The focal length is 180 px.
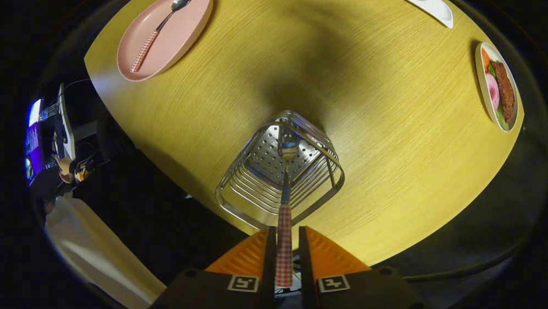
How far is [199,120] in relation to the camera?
0.228 m

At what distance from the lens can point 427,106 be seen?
167mm

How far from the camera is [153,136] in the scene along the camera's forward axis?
0.835 ft

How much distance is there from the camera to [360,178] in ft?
0.720

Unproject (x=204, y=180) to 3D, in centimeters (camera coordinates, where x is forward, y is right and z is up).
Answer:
(26.7, -11.0, -4.5)

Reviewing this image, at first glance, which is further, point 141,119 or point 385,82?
point 141,119

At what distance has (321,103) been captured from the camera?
194mm

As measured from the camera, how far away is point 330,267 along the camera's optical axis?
7.5 cm

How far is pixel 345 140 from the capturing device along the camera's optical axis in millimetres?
205

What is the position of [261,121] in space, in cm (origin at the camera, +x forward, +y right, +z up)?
(21.7, -1.5, 4.6)

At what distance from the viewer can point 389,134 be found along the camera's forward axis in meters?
0.192

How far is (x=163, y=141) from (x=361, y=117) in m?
0.291

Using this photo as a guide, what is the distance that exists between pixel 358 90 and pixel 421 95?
96 mm

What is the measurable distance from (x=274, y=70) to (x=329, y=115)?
90 millimetres

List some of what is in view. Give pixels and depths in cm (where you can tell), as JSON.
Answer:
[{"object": "spoon", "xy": [162, 23]}, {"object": "wire cutlery holder", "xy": [263, 185]}, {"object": "lit screen", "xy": [36, 135]}, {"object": "fork", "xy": [284, 251]}, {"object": "yellow round table", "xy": [374, 119], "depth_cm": 18.9}, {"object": "pink plate", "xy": [183, 29]}]

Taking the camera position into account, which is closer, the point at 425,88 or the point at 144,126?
the point at 425,88

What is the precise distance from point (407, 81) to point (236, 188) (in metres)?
0.288
